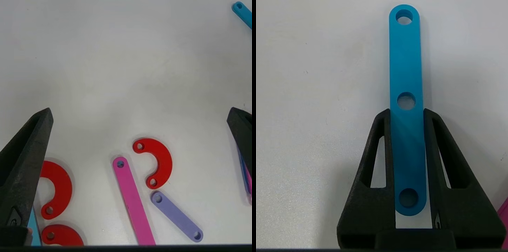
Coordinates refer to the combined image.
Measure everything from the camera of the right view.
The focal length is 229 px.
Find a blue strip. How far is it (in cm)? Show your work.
Pixel: (406, 70)
Edge pixels: (390, 111), (423, 109)
Size in pixels = √((423 − 390)² + (111 − 109)²) = 33 px
Physical size ≈ 1.6 cm
Distance = focal length × physical size ÷ size in pixels = 229 × 1.6 ÷ 33 = 11.1 cm
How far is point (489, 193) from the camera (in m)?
0.111
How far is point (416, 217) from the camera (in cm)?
11.2
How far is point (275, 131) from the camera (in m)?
0.113
